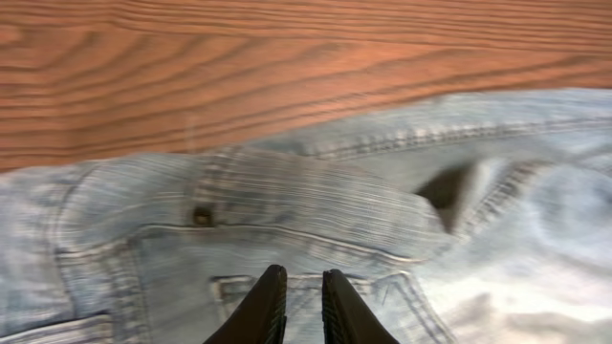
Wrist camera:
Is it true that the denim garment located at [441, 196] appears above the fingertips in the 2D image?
Yes.
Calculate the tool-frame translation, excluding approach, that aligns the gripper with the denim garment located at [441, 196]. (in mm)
Go 88 mm right and 30 mm down.
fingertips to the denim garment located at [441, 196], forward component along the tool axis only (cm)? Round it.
10 cm forward.
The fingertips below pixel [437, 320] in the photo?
No.
